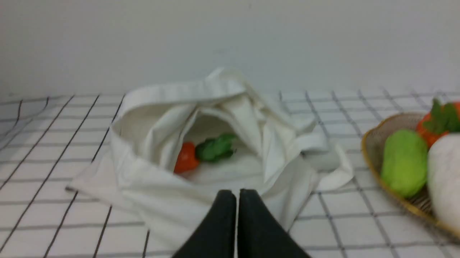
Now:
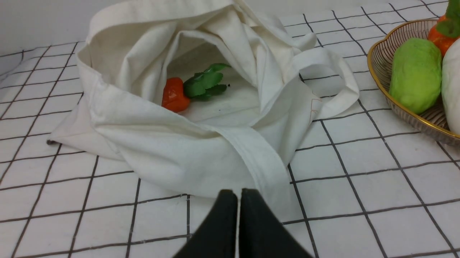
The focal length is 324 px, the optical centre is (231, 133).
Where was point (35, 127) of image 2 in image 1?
[54, 172]
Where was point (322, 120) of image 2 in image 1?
[319, 193]
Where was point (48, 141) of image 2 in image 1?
[66, 188]
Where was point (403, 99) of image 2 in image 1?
[393, 184]
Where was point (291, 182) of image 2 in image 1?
hidden
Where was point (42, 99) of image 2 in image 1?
[63, 146]
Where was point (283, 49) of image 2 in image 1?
[287, 129]
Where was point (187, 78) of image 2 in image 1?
[198, 141]
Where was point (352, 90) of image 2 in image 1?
[346, 170]
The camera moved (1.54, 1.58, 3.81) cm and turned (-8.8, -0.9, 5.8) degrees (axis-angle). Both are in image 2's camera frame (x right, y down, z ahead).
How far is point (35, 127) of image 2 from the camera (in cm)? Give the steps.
In image 1: (54, 172)
Lens distortion: small
Without the rotation = (54, 172) rotated by (8.8, 0.9, -5.8) degrees = (65, 139)
Disparity in x = 65 - 35 = 30 px
Pixels from centre = 65 - 231 = -166 px
Depth = (focal length × move right - pixels from centre × move ahead) / disparity = (324 × 1.54 - (-166) × 3.81) / 30 = (498.96 - (-632.46)) / 30 = 1131.42 / 30 = 37.7 cm
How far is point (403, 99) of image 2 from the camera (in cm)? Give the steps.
In image 1: (393, 184)
Lens distortion: small
Without the rotation = (393, 184) rotated by (8.8, 0.9, -5.8) degrees = (400, 117)
Disparity in y = 117 - 99 = 18 px
Pixels from centre = 117 - 133 = -16 px
Depth = (focal length × move down - pixels from centre × move ahead) / disparity = (324 × 1.58 - (-16) × 3.81) / 18 = (511.92 - (-60.96)) / 18 = 572.88 / 18 = 31.8 cm
